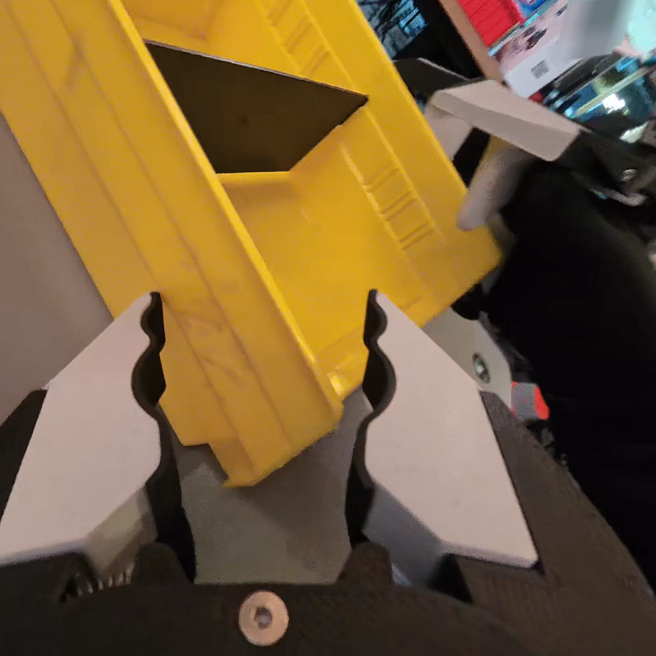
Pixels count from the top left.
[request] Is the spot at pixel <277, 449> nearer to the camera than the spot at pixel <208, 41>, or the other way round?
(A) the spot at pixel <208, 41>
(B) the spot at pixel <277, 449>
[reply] B
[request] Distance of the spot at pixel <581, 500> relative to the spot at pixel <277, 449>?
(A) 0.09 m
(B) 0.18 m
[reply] A
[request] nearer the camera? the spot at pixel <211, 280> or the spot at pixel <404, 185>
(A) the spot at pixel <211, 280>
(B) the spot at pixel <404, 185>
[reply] A
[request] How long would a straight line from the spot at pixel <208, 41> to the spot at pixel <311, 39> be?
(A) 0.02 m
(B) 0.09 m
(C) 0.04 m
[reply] B
